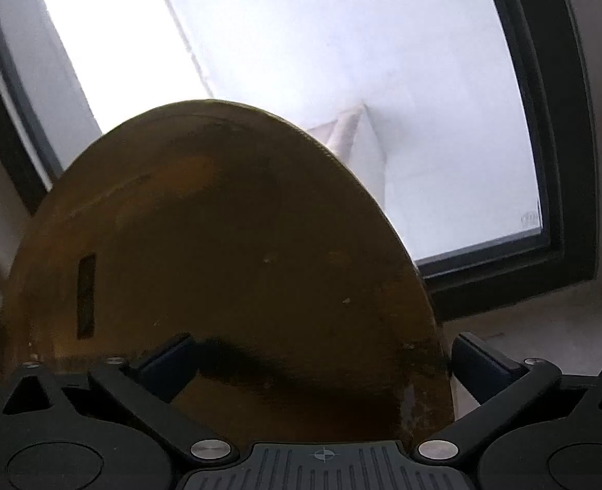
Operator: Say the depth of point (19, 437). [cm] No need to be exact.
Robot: 5
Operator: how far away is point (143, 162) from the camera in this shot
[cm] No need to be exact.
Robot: 18
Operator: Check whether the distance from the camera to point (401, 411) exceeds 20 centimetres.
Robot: no
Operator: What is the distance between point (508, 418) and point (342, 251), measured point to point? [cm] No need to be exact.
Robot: 7
